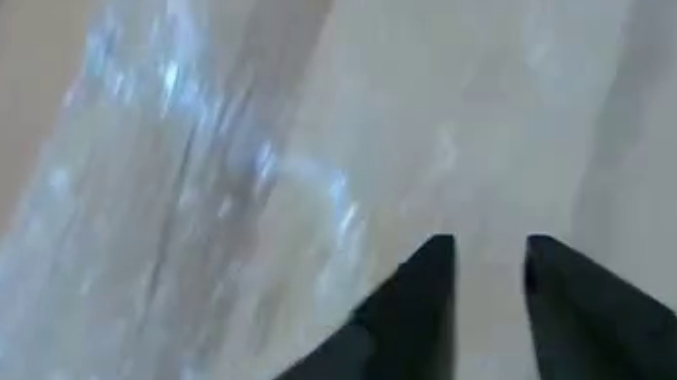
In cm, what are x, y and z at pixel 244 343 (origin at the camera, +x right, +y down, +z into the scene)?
(-2.6, 4.5, 19.4)

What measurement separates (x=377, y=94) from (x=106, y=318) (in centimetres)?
10.2

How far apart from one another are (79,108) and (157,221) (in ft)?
0.128

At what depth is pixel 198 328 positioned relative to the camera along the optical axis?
0.194 m

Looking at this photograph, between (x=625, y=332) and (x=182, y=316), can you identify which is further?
(x=182, y=316)

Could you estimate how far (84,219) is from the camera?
19.4 centimetres

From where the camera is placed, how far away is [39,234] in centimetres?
19.4

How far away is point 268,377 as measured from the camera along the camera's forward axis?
0.194m

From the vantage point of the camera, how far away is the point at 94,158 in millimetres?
193

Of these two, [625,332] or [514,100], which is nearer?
[625,332]

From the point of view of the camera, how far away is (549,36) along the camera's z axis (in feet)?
0.614

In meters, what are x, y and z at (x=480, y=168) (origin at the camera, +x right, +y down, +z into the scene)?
(0.044, -0.007, 0.190)

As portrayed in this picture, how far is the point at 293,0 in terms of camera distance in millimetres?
189

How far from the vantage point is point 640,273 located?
18.9 cm

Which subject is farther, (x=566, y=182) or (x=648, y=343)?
(x=566, y=182)

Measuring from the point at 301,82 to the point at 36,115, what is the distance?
0.075 meters

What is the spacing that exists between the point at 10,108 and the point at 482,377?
158 millimetres

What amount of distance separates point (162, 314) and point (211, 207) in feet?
0.111

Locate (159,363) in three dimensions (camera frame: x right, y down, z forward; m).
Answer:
(-0.051, 0.050, 0.195)

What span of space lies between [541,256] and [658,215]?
11.6cm

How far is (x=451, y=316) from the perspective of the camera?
0.085 meters
